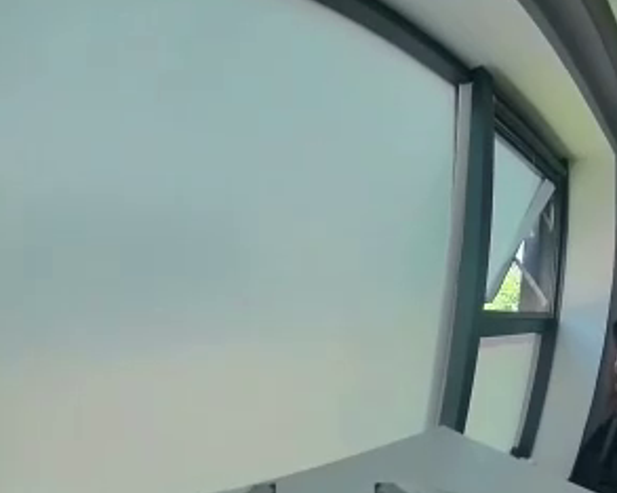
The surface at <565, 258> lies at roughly 139.1 cm from the camera.
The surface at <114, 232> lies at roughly 54.5 cm from the camera.
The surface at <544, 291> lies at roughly 143.7 cm from the camera.
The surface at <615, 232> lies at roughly 119.7 cm from the camera.
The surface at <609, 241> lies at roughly 121.2 cm from the camera.
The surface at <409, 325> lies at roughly 91.8 cm from the camera.
